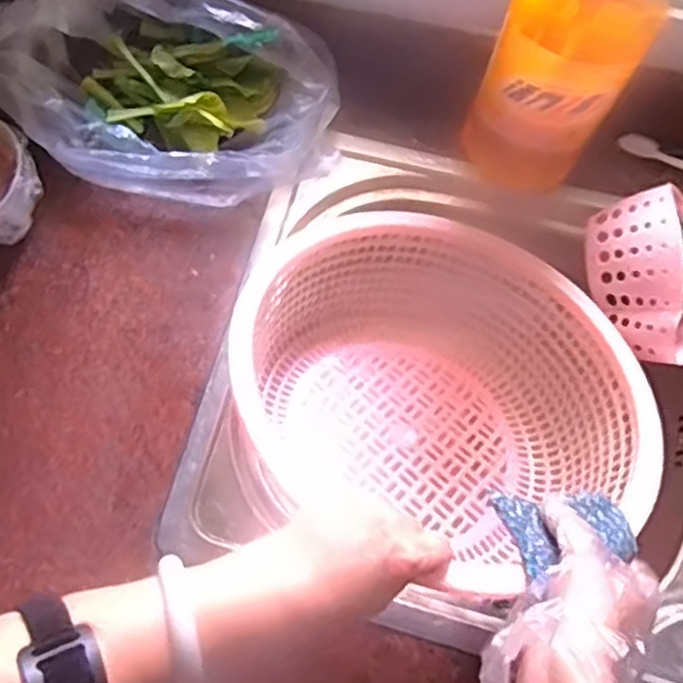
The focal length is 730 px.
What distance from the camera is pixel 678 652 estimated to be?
22.30 inches

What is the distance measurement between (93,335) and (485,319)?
0.35 m

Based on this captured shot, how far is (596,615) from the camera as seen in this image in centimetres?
42.2

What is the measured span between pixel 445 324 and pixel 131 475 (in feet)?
1.02

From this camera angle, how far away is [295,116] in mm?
615

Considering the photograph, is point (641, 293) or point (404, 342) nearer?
point (641, 293)

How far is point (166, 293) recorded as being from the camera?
2.037 feet

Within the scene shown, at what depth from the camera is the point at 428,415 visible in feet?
2.15

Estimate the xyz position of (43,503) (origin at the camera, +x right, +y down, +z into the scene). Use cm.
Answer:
(-23.0, 12.4, 55.8)

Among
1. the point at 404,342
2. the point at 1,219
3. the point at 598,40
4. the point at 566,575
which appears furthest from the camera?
the point at 404,342

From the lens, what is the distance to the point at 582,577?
17.35 inches

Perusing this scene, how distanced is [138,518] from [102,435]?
0.237ft

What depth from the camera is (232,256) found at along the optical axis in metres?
0.64

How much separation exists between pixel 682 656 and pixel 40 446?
19.43 inches

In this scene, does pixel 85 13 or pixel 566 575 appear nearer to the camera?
pixel 566 575

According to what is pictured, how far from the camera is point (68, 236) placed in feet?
2.07

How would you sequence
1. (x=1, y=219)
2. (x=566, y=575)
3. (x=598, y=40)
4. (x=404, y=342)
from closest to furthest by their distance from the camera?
(x=566, y=575)
(x=598, y=40)
(x=1, y=219)
(x=404, y=342)

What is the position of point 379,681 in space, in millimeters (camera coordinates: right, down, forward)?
(24, 235, 545)

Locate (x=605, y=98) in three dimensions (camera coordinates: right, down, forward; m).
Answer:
(0.203, -0.189, 0.571)

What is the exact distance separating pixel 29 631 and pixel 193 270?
13.40 inches

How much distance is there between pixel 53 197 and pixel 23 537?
0.29 meters

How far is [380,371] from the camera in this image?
2.207ft
